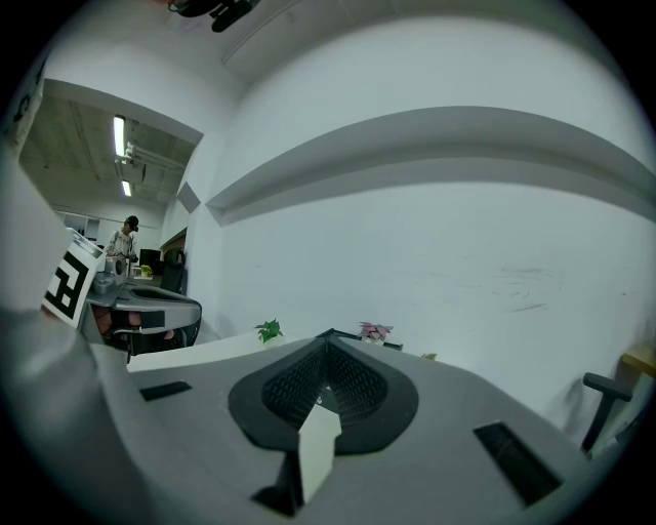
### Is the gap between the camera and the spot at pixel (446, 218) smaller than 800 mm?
Yes.

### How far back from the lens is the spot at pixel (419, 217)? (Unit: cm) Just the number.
41.8

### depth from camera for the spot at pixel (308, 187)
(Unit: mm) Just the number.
655

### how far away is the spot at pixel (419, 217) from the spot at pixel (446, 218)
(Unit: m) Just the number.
0.080

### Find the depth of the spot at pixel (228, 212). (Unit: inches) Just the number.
42.0

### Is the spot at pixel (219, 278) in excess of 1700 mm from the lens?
No.

